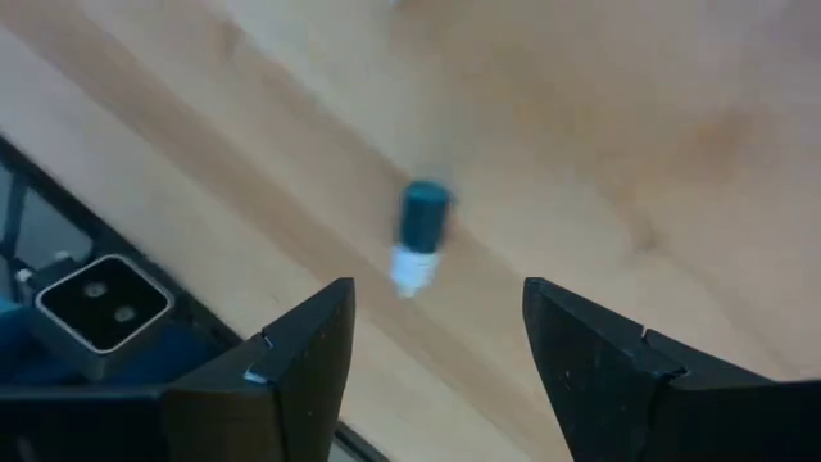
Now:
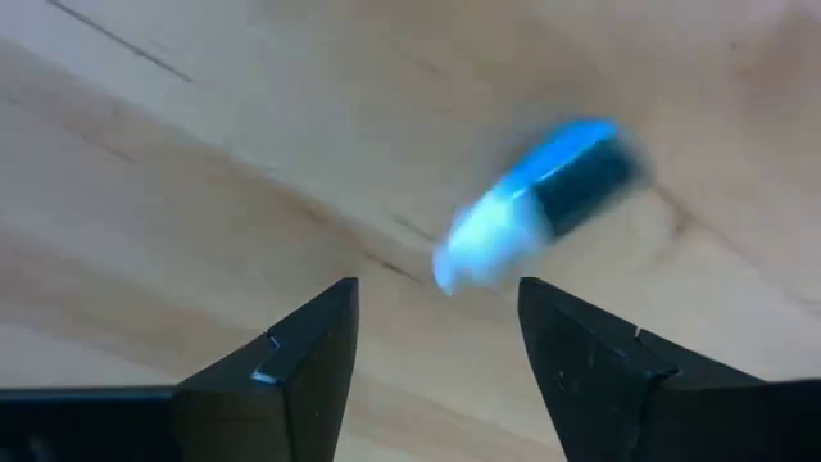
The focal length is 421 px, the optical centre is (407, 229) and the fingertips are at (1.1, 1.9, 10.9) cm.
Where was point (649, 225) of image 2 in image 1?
[623, 237]
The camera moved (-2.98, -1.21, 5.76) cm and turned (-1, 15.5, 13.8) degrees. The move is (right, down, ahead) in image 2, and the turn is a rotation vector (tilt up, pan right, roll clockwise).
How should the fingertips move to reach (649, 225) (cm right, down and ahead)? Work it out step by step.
In image 1: (623, 237)
Lens distortion: small
With the camera's turn undone = (623, 237) rotated by (1, -15.5, -13.8) degrees = (490, 195)
Shift in x = 490 − 649 = -159 px
Pixels from centre = 490 − 407 = 83 px
Depth = (focal length × move right − pixels from centre × move ahead) / shift = (421 × (-2.98) − 83 × 5.76) / (-159) = (-1254.58 − 478.08) / (-159) = -1732.66 / (-159) = 10.9 cm
Right of the camera = (x − centre x) × depth / focal length = (649 − 407) × 10.9 / 421 = 6.3 cm
Down from the camera = (y − centre y) × depth / focal length = (225 − 229) × 10.9 / 421 = -0.1 cm
Offset = (right, down, depth) − fingertips = (6.3, -0.1, 10.9) − (1.1, 1.9, 10.9) = (5.2, -2.0, 0.0) cm
Between the fingers? no
